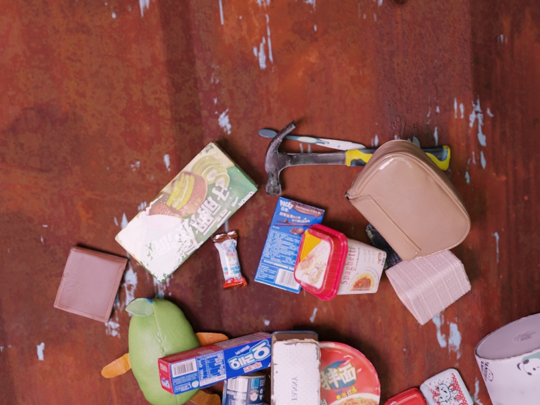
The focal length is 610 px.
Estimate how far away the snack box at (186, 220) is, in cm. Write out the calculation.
Endpoints: (136, 261), (235, 163)
Physical span ≈ 24.0 cm
Span in pixels = √((235 − 136)² + (261 − 163)²) = 139 px
Depth = focal length × physical span ÷ span in pixels = 610 × 24.0 ÷ 139 = 105.3 cm
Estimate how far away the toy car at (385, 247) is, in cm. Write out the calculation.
Endpoints: (369, 223), (392, 267)
Physical span ≈ 8.7 cm
Span in pixels = √((392 − 369)² + (267 − 223)²) = 50 px
Depth = focal length × physical span ÷ span in pixels = 610 × 8.7 ÷ 50 = 106.1 cm
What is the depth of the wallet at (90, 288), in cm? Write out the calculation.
Endpoints: (99, 251), (81, 316)
Physical span ≈ 12.0 cm
Span in pixels = √((99 − 81)² + (316 − 251)²) = 67 px
Depth = focal length × physical span ÷ span in pixels = 610 × 12.0 ÷ 67 = 109.3 cm
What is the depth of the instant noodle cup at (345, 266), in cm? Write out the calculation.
Endpoints: (297, 252), (378, 284)
Physical span ≈ 14.9 cm
Span in pixels = √((378 − 297)² + (284 − 252)²) = 87 px
Depth = focal length × physical span ÷ span in pixels = 610 × 14.9 ÷ 87 = 104.5 cm
